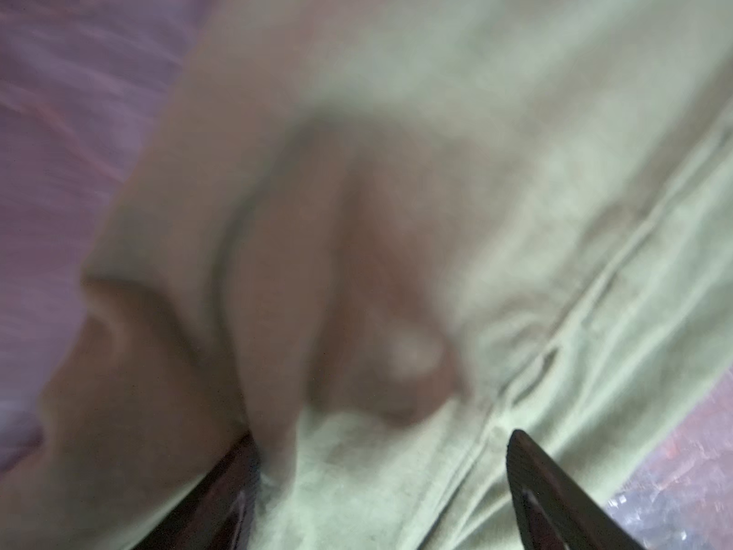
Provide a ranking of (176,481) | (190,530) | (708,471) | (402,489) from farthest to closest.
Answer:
(708,471)
(402,489)
(176,481)
(190,530)

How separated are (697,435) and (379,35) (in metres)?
0.266

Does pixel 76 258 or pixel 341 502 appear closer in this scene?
pixel 76 258

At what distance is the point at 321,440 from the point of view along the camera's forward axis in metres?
0.098

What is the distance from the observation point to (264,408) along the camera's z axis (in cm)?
8.9

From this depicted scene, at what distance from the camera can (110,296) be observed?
77 mm

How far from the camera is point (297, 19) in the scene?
0.230 feet

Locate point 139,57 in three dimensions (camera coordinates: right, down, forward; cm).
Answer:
(-4.7, -4.2, 6.6)

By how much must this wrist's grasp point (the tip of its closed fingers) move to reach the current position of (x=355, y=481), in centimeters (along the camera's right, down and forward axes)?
(-0.8, 1.4, 1.0)

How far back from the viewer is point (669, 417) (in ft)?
0.412

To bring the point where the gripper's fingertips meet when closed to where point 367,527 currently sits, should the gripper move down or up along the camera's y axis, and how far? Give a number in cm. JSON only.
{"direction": "down", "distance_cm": 3.4}

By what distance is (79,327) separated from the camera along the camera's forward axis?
0.253 feet

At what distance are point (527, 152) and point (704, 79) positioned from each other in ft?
0.197

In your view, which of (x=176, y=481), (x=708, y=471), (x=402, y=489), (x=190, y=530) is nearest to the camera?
(x=190, y=530)

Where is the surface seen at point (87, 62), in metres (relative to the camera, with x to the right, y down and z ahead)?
(-0.055, -0.040, 0.065)

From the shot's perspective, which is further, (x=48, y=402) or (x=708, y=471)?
(x=708, y=471)

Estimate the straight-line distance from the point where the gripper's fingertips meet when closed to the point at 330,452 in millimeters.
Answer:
17

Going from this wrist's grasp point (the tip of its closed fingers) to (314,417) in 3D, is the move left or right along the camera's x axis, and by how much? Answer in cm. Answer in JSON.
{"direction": "left", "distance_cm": 2.1}

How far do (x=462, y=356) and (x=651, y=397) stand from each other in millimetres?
95

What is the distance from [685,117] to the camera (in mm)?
85

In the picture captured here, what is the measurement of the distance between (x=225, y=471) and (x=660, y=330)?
0.153m

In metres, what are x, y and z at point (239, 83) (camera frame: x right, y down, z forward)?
(-0.028, -0.040, 0.071)

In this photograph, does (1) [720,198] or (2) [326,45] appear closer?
(2) [326,45]

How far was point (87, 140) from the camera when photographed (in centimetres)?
6.8

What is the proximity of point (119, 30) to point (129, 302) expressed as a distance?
54mm

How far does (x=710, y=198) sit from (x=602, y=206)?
40 millimetres

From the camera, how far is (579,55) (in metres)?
0.077
